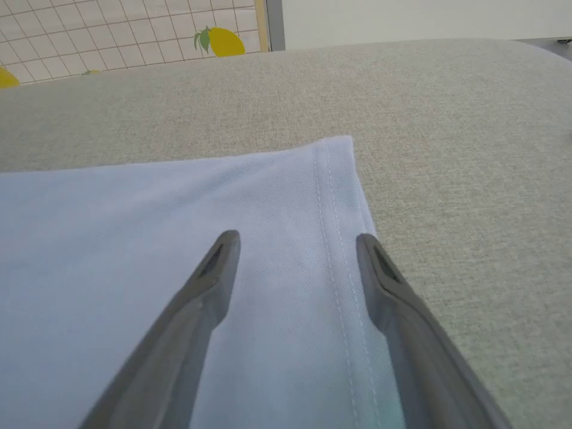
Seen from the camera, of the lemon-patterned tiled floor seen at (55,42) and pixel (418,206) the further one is the lemon-patterned tiled floor seen at (55,42).
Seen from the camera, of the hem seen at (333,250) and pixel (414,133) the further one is pixel (414,133).
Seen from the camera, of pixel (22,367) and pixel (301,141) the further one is pixel (301,141).
